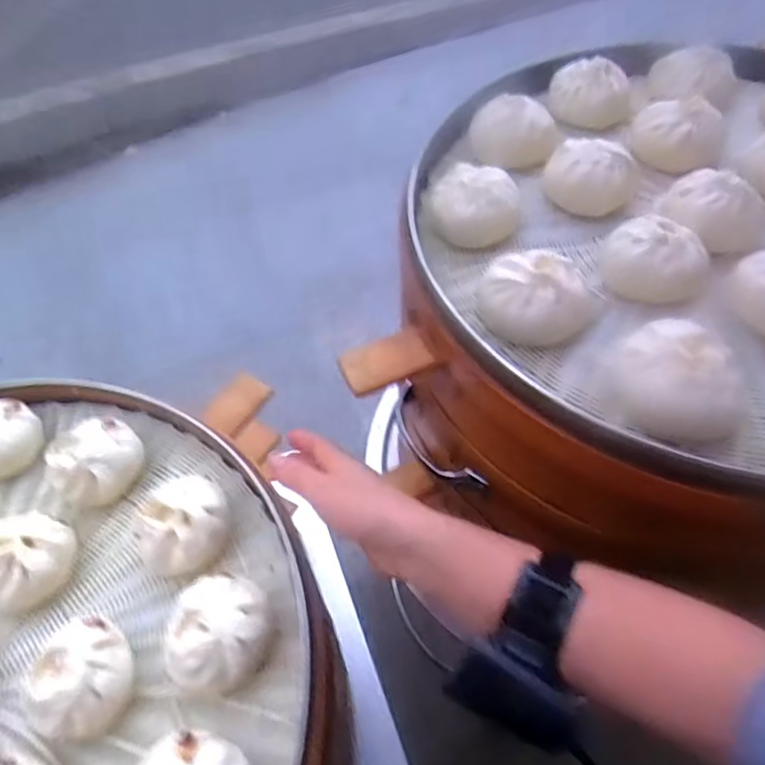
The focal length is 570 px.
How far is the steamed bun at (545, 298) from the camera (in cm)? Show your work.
Opposite edges: (476, 300), (599, 300)
Actual size: about 8.6 cm
Apparent size = 599 - 476 = 123 px
Distance from the camera = focal length * actual size / apparent size = 570 * 8.6 / 123 = 39.9 cm
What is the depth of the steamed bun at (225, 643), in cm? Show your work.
Opposite edges: (218, 574), (218, 696)
Actual size: about 8.3 cm
Apparent size = 696 - 574 = 122 px
Distance from the camera = focal length * actual size / apparent size = 570 * 8.3 / 122 = 38.8 cm
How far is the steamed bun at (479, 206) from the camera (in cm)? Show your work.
Opposite edges: (425, 201), (520, 201)
Actual size: about 7.7 cm
Apparent size = 520 - 425 = 95 px
Distance from the camera = focal length * actual size / apparent size = 570 * 7.7 / 95 = 46.2 cm
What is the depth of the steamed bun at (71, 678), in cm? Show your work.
Opposite edges: (78, 617), (78, 742)
Actual size: about 8.1 cm
Apparent size = 742 - 617 = 125 px
Distance from the camera = focal length * actual size / apparent size = 570 * 8.1 / 125 = 36.9 cm
